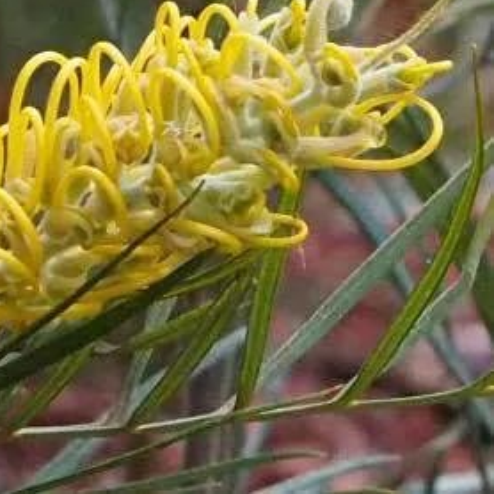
[request] From this vantage point, how far off is the narrow linear leaf at pixel (432,269)?
[reply] around 0.418 m
